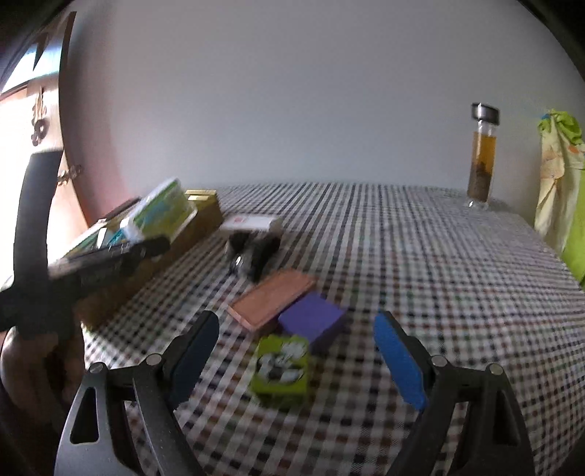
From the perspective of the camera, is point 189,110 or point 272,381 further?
point 189,110

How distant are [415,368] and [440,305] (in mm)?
140

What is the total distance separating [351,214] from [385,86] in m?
0.294

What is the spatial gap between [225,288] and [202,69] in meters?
0.536

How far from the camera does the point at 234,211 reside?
393 mm

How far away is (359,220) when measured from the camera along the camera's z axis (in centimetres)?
31.8

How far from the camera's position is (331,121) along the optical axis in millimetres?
412

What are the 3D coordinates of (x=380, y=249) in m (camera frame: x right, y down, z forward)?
(0.101, -0.002, 0.252)

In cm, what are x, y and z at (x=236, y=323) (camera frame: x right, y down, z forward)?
(-5.1, 6.1, 18.2)

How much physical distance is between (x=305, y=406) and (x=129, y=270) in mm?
143

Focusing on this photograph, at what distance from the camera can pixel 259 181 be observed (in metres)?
0.527

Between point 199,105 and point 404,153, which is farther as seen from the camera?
point 199,105

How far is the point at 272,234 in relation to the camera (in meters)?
0.258

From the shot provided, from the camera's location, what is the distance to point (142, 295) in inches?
8.58

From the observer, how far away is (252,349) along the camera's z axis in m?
0.159

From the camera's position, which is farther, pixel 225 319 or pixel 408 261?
pixel 408 261

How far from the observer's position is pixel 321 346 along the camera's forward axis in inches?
5.89

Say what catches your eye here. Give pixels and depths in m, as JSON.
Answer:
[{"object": "brown flat board", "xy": [272, 298], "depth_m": 0.180}, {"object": "green picture cube", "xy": [283, 366], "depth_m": 0.115}, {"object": "held case", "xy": [161, 212], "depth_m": 0.184}, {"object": "purple block", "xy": [311, 319], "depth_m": 0.158}]
